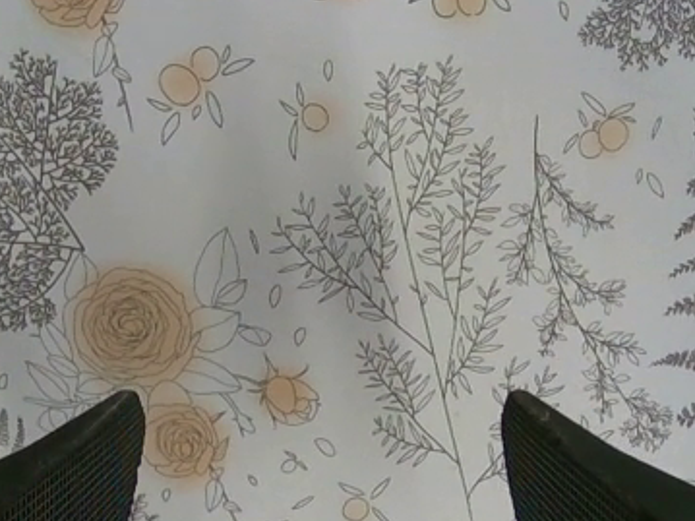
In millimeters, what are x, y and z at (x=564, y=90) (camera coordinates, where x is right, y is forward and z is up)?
(67, 240, 52)

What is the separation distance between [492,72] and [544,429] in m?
0.145

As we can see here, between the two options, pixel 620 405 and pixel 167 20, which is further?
pixel 620 405

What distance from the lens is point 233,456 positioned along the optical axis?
0.252 m

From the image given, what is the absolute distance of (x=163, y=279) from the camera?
0.791ft

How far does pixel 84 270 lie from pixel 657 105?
187 mm

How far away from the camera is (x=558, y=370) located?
25.5 cm

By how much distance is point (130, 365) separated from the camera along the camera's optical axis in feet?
0.803

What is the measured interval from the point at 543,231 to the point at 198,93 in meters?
0.116

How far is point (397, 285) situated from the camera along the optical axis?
9.70 inches

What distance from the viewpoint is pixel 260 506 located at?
25.6 centimetres

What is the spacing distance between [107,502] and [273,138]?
139 mm

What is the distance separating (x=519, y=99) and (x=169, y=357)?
138mm

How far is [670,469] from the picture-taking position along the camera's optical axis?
0.264m

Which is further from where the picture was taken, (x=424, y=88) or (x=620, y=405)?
(x=620, y=405)

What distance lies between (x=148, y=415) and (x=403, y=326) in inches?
3.52

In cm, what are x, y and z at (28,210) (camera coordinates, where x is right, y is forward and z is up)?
(-9.9, 23.4, 1.5)

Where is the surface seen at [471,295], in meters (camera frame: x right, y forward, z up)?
(0.040, 0.249, -0.012)

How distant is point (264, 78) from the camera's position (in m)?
0.233

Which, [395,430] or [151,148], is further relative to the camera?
[395,430]

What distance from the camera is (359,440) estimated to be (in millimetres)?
254
